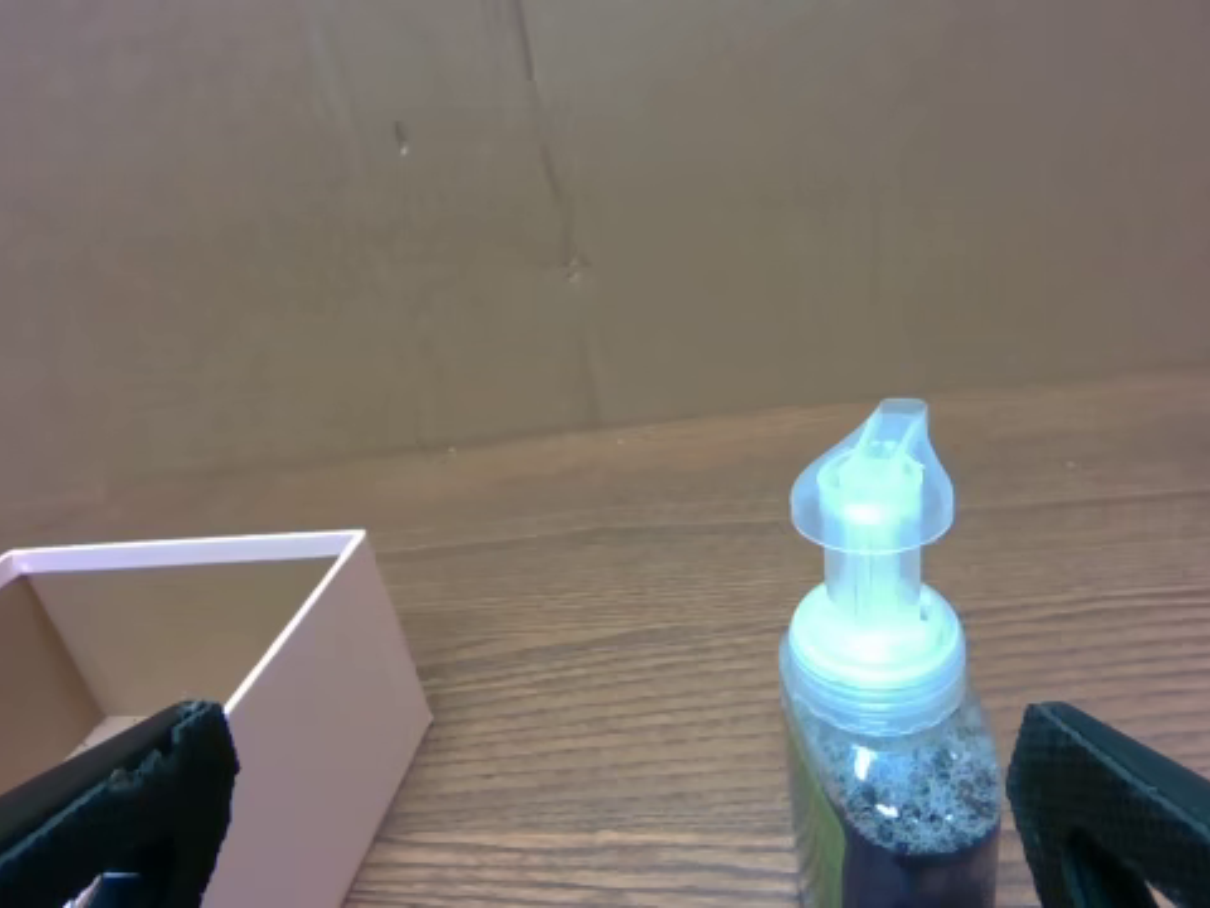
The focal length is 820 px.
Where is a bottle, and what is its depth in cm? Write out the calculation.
Position in the image: (888, 755)
Edges: (782, 668), (963, 651)
Apparent size = sqrt((963 - 782)**2 + (668 - 651)**2) = 182 px
Physical size ~ 4.4 cm
Depth = focal length * physical size / apparent size = 820 * 4.4 / 182 = 19.8 cm
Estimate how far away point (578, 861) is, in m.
0.30
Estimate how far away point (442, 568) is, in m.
0.49
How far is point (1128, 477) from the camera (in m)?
0.46
